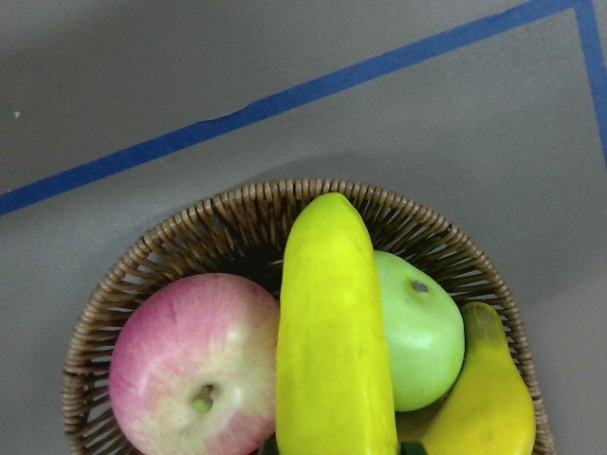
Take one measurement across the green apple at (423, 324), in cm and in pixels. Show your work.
Actual size ≈ 5.8 cm
Opposite edges: (416, 268), (434, 402)
Apparent size = sqrt((434 - 416)^2 + (402 - 268)^2) = 135 px
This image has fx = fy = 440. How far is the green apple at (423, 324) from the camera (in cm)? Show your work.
Distance = focal length * actual size / apparent size = 440 * 5.8 / 135 = 18.9 cm
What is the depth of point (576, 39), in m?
0.229
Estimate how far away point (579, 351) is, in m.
0.267
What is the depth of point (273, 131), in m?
0.230
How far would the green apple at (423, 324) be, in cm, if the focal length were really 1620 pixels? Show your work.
Distance = focal length * actual size / apparent size = 1620 * 5.8 / 135 = 69.6 cm
